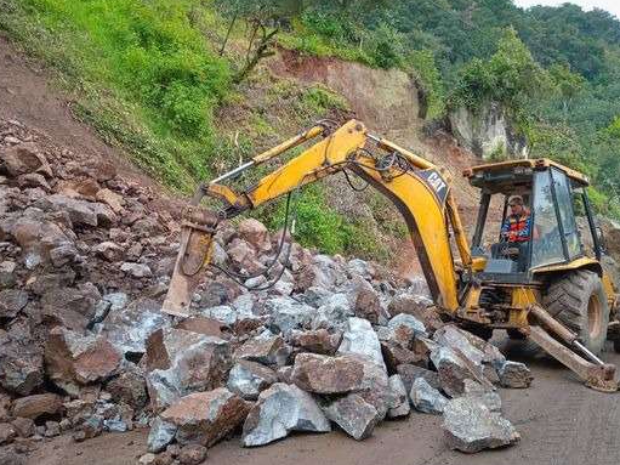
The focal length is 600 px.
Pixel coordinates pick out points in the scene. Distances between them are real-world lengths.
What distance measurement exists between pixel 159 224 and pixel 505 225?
12.8ft

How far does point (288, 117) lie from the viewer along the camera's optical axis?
47.2ft

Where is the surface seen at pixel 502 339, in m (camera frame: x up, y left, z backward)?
(-1.41, -2.55, -7.94)

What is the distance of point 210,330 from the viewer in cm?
455

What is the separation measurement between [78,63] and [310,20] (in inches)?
405

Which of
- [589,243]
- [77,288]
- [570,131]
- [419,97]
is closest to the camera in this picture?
[77,288]

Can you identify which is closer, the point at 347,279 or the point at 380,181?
the point at 380,181

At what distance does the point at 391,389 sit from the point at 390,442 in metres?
0.51

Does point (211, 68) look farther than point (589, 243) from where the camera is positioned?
Yes

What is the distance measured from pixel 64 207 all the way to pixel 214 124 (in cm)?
646

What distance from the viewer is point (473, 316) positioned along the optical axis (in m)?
6.18

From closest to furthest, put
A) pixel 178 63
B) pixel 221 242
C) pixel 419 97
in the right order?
pixel 221 242 → pixel 178 63 → pixel 419 97

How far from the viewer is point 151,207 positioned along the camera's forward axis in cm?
722

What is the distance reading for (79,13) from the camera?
12235 mm

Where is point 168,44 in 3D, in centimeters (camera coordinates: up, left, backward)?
(388, 293, -1256)

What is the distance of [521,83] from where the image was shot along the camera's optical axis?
20716mm

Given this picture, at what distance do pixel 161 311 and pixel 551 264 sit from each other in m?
4.11

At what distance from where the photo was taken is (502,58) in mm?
20468

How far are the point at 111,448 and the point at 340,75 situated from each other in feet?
52.1

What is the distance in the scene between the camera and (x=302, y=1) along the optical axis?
1572cm

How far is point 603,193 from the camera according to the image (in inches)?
1219

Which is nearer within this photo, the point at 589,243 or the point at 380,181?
the point at 380,181

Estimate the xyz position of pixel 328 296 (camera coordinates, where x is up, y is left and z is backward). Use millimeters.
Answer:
(-657, -186, -6151)
